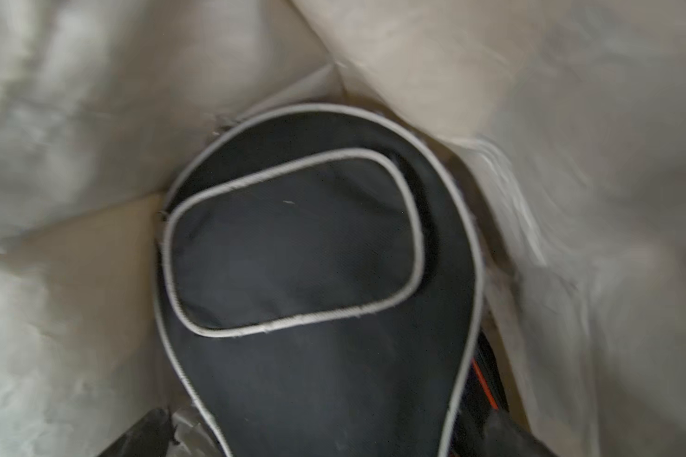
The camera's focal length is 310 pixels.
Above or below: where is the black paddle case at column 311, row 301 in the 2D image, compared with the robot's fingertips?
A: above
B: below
A
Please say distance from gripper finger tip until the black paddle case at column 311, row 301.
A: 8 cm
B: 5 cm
A
